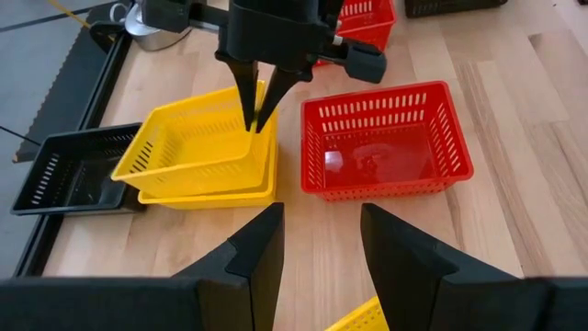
If the red basket at (384, 148) were pushed a little toward the left edge of the frame, would it get farther from the centre?
no

Splitting the photo down the middle, which half would be safe to throw away if the black basket at (68, 187) is needed, right or left?
right

Suppose the image is mirrored across its horizontal midline. Is the red basket at (384, 148) then right or left of centre?
right

